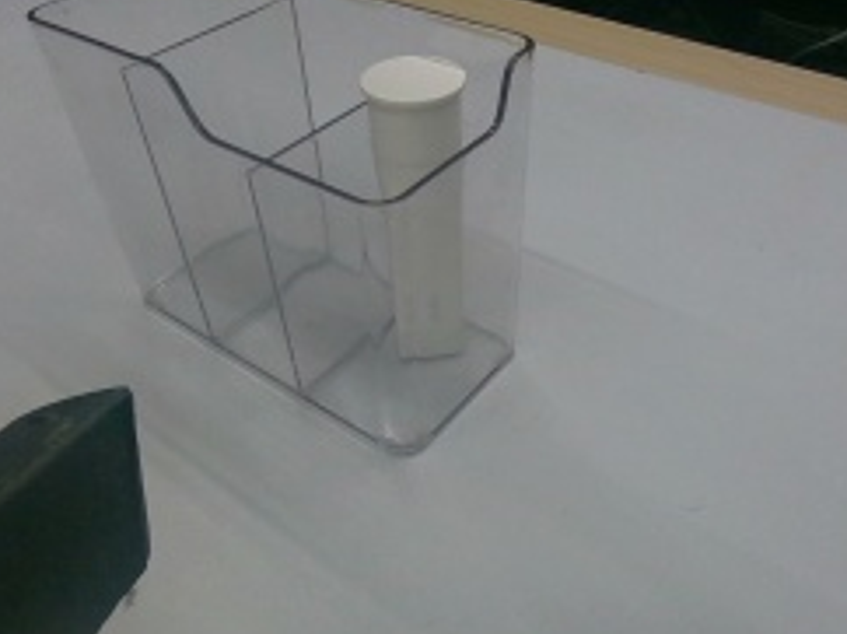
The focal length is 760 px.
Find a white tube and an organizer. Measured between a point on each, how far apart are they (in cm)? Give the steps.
White tube: pixel (411, 85), depth ≈ 19.1 cm
Organizer: pixel (211, 54), depth ≈ 21.1 cm
Difference across the image ≈ 5.8 cm
Depth difference = 21.1 − 19.1 = 2.0 cm
Total distance = √(difference across the image² + depth difference²) = √(5.8² + 2.0²) = 6.1 cm
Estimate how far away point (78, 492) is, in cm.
7.2
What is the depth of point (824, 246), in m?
0.28
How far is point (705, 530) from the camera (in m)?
0.20
